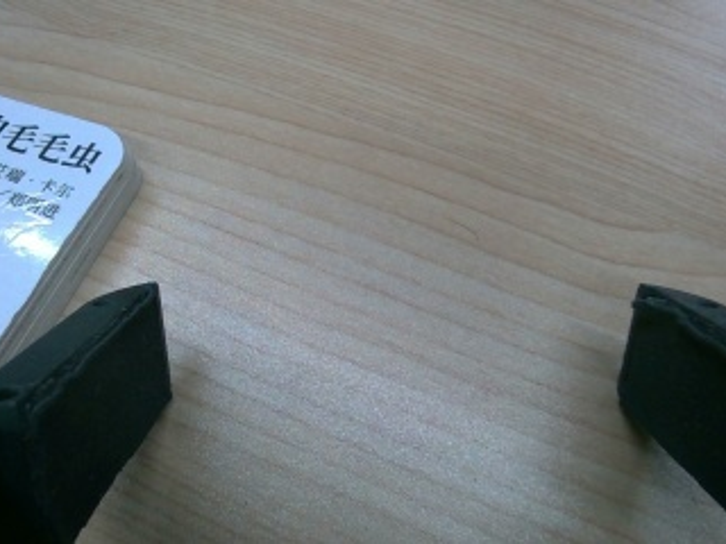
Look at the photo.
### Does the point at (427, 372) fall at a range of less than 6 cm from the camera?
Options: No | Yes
No

